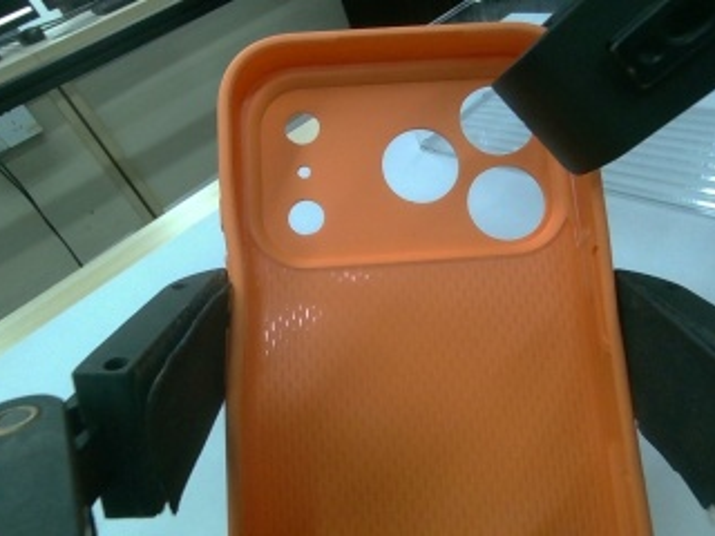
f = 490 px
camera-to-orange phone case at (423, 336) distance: 3.6 in
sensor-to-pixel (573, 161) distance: 3.2 in
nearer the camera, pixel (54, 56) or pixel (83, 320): Pixel (83, 320)
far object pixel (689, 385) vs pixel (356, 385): Pixel (356, 385)
